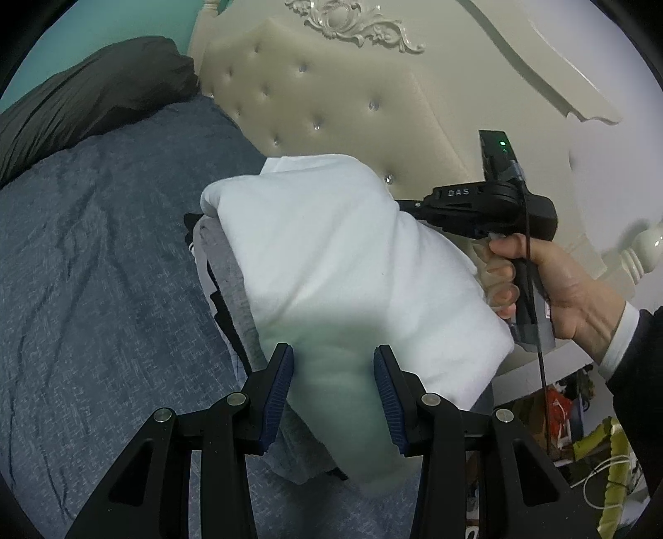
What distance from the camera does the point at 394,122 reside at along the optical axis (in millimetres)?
360

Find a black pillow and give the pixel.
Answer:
(87,95)

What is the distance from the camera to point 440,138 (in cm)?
33.2

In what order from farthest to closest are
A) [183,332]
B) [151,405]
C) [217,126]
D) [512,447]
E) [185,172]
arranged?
[217,126] → [185,172] → [183,332] → [151,405] → [512,447]

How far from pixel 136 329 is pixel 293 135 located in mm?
490

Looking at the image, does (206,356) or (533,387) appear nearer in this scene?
(206,356)

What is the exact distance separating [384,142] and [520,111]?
0.794 ft

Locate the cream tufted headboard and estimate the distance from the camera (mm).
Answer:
(332, 95), 399 mm

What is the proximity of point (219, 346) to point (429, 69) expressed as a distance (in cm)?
52.4

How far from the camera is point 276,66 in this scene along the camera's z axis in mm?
428

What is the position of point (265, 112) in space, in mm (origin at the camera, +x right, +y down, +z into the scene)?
(-166, -409, 516)

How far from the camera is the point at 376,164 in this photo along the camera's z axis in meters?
0.419

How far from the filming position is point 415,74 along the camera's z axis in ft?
0.980

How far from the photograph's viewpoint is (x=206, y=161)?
495mm

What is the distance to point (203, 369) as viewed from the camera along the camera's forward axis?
11.20 inches

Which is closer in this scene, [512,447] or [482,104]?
[512,447]

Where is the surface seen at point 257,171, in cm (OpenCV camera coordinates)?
(-17.4, -24.9, 53.7)

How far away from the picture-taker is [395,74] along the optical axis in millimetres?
314

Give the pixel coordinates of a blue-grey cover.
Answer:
[95, 256]

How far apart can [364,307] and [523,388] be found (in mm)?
664

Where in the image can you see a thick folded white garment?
[332, 248]
